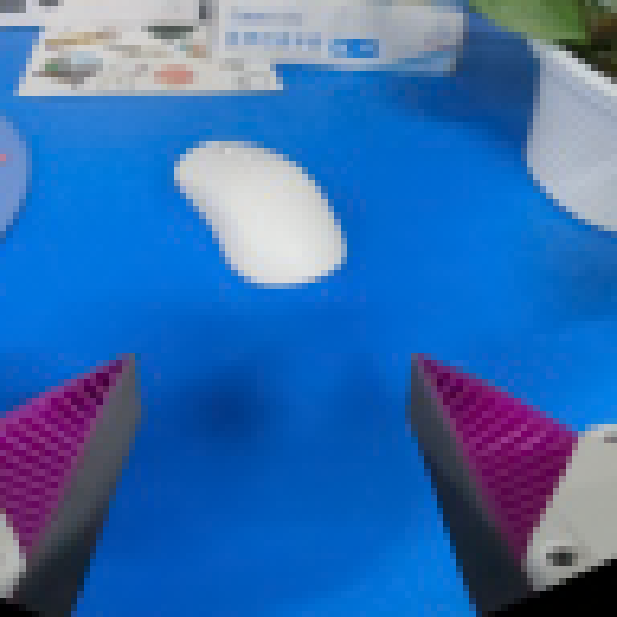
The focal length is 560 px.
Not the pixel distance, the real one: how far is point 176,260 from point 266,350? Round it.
approx. 7 cm

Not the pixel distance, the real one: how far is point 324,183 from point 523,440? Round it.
approx. 26 cm

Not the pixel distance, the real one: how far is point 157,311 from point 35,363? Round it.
approx. 6 cm

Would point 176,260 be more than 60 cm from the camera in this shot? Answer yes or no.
no

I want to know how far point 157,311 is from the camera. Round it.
approx. 27 cm

